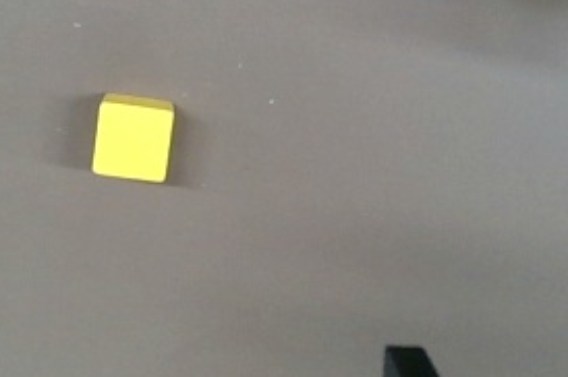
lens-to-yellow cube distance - 21.2 in
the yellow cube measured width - 2.0 in
